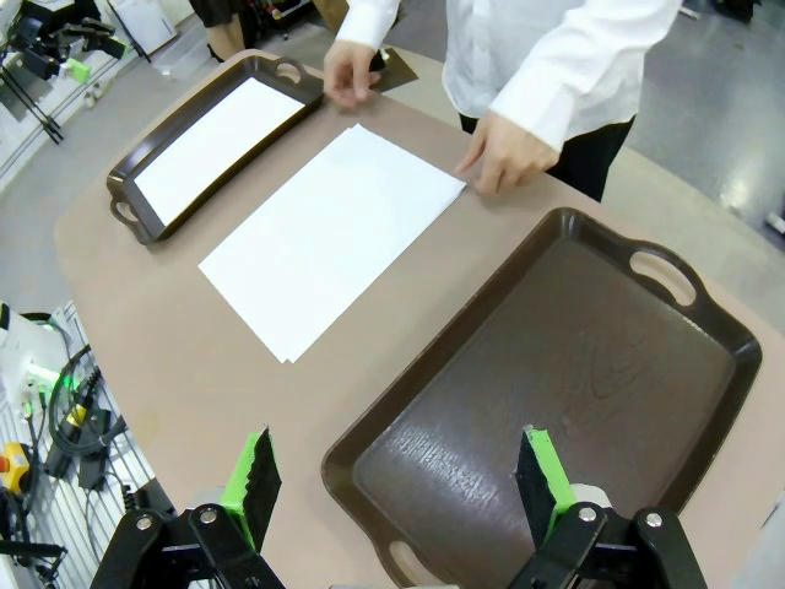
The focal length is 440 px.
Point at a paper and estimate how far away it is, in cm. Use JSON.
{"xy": [323, 238], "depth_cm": 54.2}
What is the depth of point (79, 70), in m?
0.375
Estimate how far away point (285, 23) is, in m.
2.495
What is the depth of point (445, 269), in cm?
48.7
